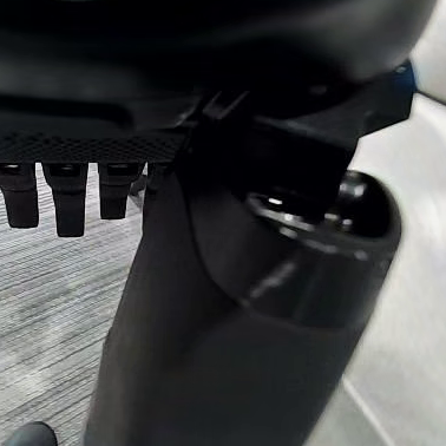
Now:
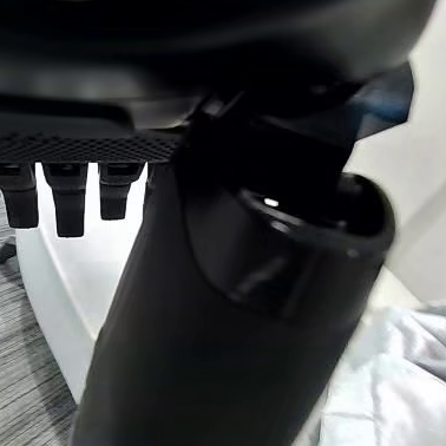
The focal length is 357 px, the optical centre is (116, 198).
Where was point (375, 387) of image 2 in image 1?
out of view
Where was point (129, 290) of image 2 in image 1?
on the gripper
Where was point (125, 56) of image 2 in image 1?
on the gripper
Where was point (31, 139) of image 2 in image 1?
on the gripper
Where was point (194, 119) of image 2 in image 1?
on the gripper
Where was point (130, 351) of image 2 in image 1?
on the gripper
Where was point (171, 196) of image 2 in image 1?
on the gripper
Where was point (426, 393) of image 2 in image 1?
out of view
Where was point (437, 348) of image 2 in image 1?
out of view
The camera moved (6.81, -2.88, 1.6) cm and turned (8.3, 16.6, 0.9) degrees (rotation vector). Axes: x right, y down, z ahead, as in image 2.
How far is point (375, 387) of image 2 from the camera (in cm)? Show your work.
Match in image 1: out of view, so can't triangulate
Estimated depth ≈ 27.4 cm
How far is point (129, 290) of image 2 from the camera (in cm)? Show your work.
Match in image 1: it moves with the camera, so can't triangulate
Estimated depth ≈ 8.6 cm
